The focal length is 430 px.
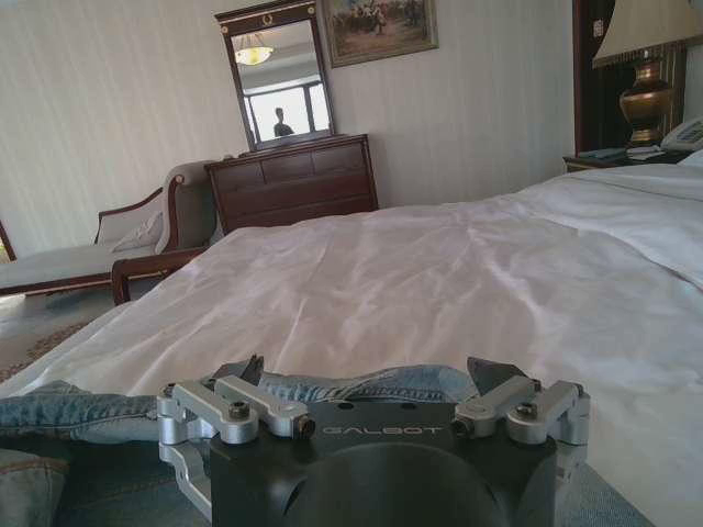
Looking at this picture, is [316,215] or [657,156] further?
[316,215]

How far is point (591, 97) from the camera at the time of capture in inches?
123.14

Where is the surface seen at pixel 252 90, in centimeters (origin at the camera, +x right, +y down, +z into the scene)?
(-72.5, -135.3, 329.6)

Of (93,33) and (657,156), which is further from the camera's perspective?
(93,33)

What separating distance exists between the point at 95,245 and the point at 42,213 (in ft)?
2.187

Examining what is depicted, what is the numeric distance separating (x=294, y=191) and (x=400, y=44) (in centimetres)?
136.0

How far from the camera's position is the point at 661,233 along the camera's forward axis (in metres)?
0.714

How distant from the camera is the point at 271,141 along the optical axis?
3404 mm

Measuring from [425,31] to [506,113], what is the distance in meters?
0.871

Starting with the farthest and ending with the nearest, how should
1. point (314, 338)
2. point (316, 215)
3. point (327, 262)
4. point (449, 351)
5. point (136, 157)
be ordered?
point (136, 157)
point (316, 215)
point (327, 262)
point (314, 338)
point (449, 351)

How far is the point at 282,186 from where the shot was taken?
304.8 centimetres

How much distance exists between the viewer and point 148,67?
3325 mm

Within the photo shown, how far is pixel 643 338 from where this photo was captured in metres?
0.500

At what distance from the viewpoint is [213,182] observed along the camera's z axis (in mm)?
3075

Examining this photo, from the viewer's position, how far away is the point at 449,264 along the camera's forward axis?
0.896 meters

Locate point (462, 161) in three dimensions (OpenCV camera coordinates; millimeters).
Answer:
(930, -832, 3422)

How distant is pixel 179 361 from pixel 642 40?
2.253 m

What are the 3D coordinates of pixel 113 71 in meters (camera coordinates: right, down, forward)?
(-1.830, -1.530, 3.350)

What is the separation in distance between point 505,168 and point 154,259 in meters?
2.776

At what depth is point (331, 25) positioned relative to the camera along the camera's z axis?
315.0cm

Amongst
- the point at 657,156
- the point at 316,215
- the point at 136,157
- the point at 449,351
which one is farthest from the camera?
the point at 136,157

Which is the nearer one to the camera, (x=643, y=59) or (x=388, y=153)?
(x=643, y=59)

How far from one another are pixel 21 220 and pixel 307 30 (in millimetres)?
2971
